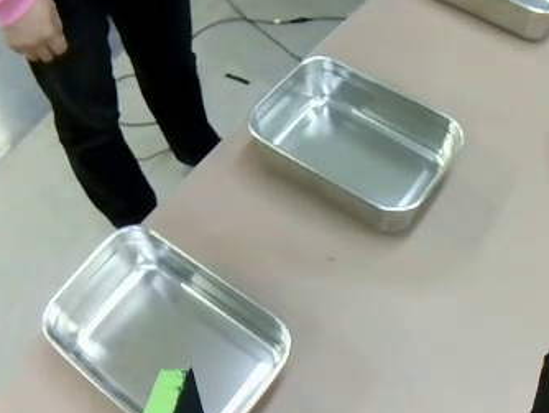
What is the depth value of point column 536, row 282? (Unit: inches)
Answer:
20.0 in
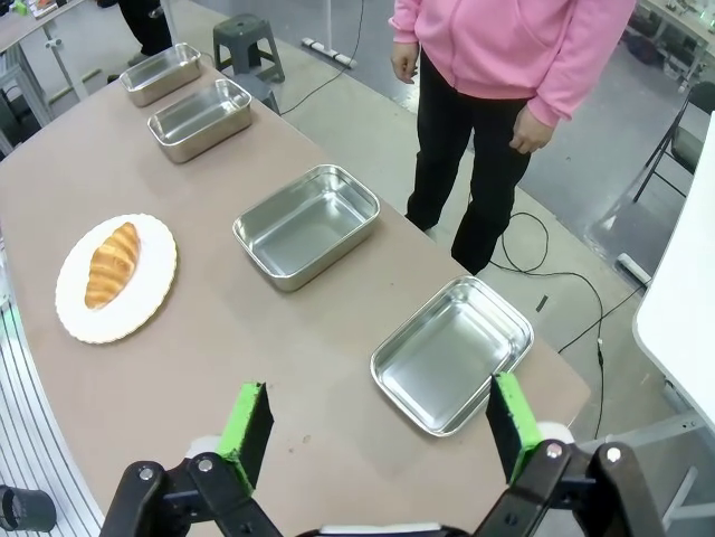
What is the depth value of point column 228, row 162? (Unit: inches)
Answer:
26.2 in
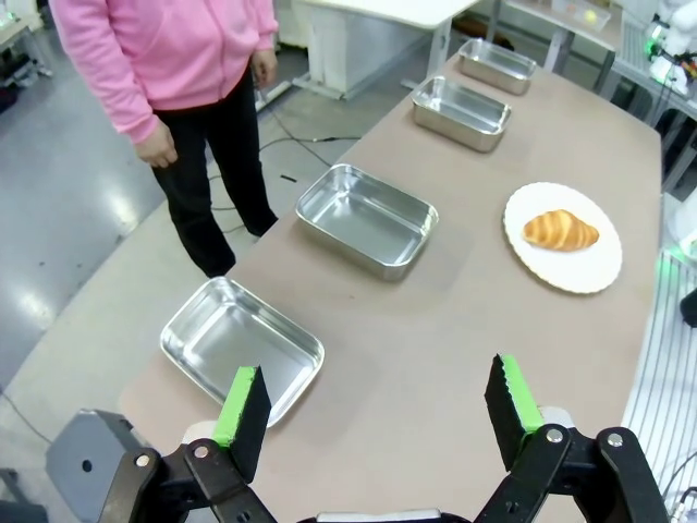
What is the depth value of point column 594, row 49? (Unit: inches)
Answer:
102.7 in
